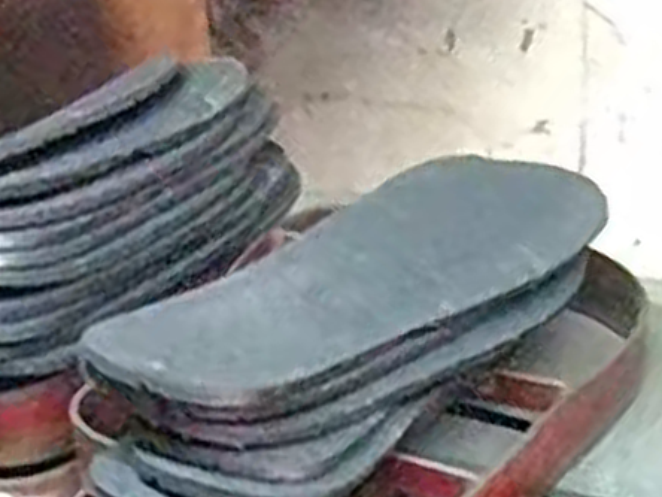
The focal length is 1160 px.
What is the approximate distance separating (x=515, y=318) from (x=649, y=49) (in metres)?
1.157

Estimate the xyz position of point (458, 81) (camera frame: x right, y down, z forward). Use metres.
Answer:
(0.194, -0.254, 1.754)

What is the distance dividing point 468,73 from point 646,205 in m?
0.326

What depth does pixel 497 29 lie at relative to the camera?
1686 mm

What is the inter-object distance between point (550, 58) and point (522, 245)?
116.3cm

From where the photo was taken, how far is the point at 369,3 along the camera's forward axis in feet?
5.900

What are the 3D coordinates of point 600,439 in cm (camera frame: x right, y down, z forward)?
(12.6, 8.9, 54.9)

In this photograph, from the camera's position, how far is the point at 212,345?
447 mm

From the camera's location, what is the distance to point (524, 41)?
1.670 m

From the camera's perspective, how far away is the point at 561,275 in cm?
54.9

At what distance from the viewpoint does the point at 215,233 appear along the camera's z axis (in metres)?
0.647

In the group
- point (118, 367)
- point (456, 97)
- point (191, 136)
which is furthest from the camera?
point (456, 97)

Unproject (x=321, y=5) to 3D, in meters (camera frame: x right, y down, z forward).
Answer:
(-0.015, -0.389, 1.848)

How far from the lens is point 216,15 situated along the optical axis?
1.939 metres

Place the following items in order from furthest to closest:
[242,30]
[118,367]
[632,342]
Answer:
[242,30], [632,342], [118,367]

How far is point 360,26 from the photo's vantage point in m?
1.821

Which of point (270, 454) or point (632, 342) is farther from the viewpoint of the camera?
point (632, 342)

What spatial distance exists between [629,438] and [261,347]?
0.199m

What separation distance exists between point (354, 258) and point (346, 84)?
1.354m

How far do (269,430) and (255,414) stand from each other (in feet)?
0.034

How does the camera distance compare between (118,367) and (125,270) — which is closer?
(118,367)

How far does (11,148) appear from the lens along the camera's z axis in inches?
23.11

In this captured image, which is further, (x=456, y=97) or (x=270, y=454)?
(x=456, y=97)
